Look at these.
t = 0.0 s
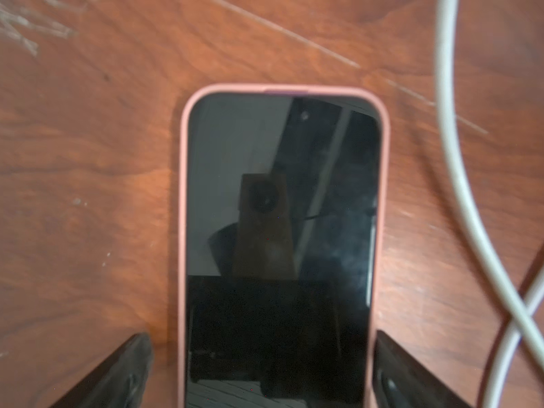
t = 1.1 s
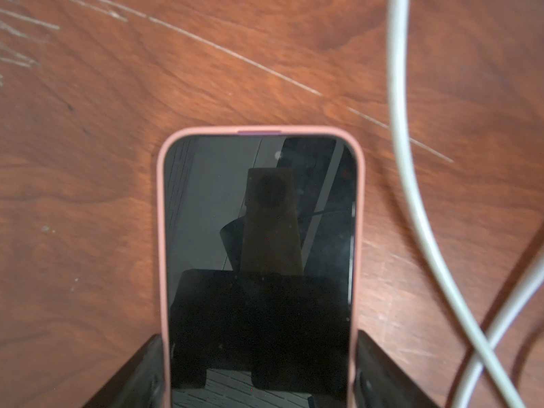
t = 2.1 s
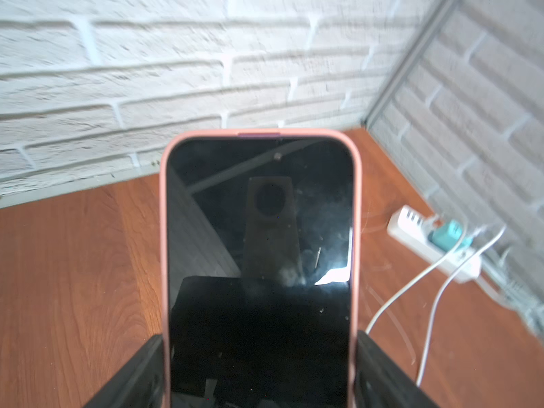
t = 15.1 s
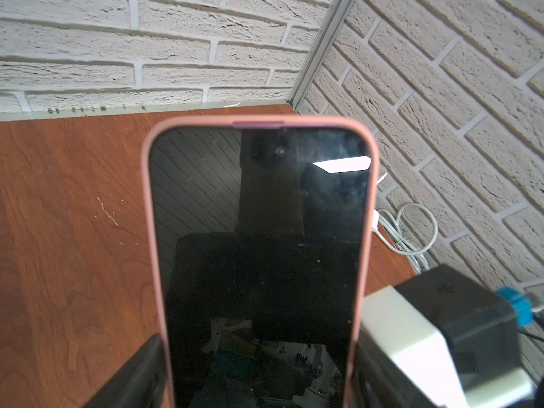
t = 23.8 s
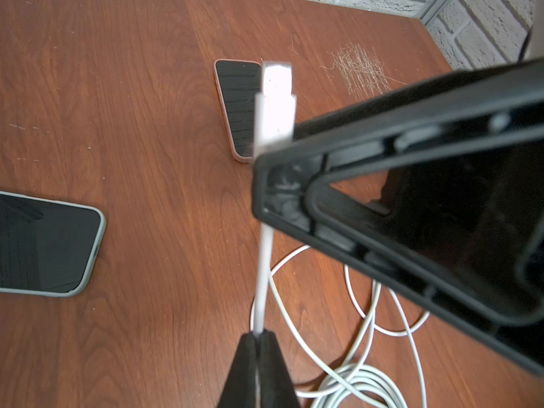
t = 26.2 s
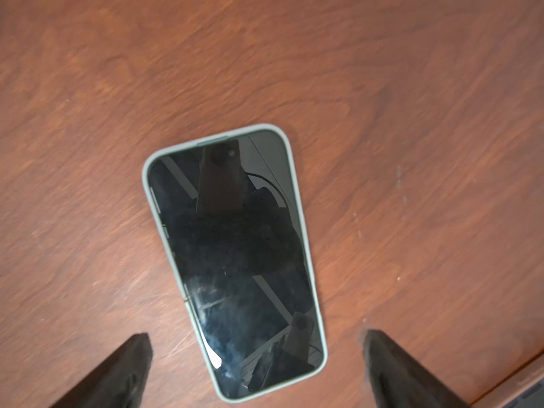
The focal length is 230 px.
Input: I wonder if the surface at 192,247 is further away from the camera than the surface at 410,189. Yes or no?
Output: no
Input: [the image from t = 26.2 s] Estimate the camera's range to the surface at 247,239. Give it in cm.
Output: It's roughly 13cm from the lens.
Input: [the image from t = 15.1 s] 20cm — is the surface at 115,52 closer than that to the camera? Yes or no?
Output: no
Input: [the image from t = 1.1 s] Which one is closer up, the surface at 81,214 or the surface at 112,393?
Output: The surface at 112,393 sits closer.
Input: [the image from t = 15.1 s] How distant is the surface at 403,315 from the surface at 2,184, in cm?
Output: 43cm
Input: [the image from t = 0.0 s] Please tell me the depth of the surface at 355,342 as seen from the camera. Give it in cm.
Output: It's roughly 9cm from the lens.
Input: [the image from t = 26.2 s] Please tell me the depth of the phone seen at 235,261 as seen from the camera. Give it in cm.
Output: Around 13cm.
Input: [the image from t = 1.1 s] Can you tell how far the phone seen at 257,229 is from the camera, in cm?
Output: Estimated at 9cm.
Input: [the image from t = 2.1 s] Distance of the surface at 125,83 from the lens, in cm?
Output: Roughly 30cm from the viewpoint.
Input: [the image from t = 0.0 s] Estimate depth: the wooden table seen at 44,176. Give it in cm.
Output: Approximately 9cm.
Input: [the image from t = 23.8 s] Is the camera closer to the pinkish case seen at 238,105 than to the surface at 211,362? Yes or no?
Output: no
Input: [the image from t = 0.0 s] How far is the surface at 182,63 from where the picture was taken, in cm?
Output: 9cm from the camera.
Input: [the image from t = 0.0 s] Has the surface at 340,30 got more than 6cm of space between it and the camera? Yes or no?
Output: yes
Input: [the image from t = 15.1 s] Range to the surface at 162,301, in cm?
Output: It's roughly 8cm from the lens.
